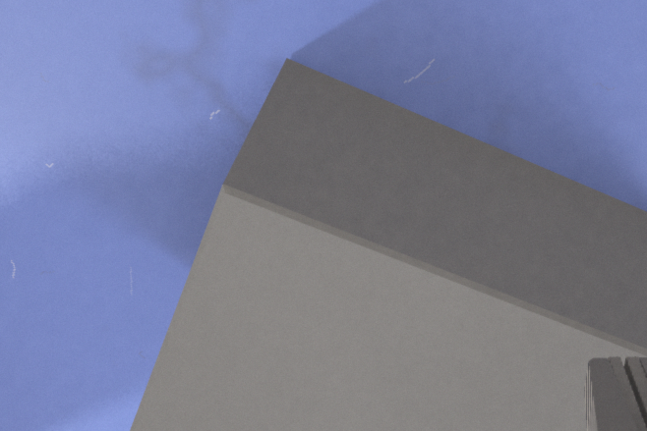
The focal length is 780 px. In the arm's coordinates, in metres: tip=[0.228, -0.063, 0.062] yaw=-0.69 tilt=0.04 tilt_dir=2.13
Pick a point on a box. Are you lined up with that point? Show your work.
Box: pixel (422, 286)
Going straight down, the gripper lands at: (552, 152)
Gap right in the picture ≈ -0.028 m
Gap up in the picture ≈ 0.004 m
Picture right, in the arm's axes = (cos(yaw), sin(yaw)) = (cos(-0.69), sin(-0.69)) = (0.771, -0.637)
Picture up, in the arm's axes = (-sin(yaw), cos(yaw)) = (0.637, 0.771)
Move = gap right × picture right + gap up × picture up = -0.028 × (0.771, -0.637) + 0.004 × (0.637, 0.771) = (-0.019, 0.021) m
New position = tip + move = (0.228, -0.063) + (-0.019, 0.021) = (0.209, -0.042) m
Length of the move = √((-0.019)² + 0.021²) = 0.028 m
Lined up (within 0.02 m)? 0.028 ≥ 0.02, so no
